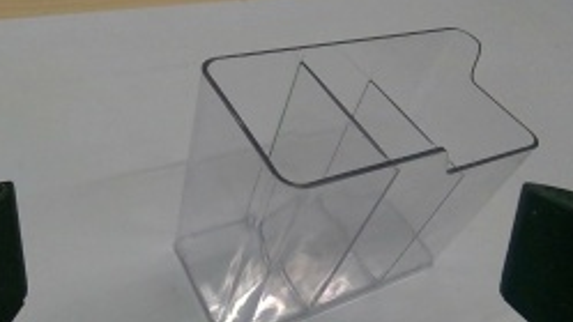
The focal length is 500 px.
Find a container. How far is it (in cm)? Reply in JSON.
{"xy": [357, 146], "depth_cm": 17.1}
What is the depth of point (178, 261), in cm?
23.5
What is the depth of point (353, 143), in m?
0.17
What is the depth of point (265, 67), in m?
0.18
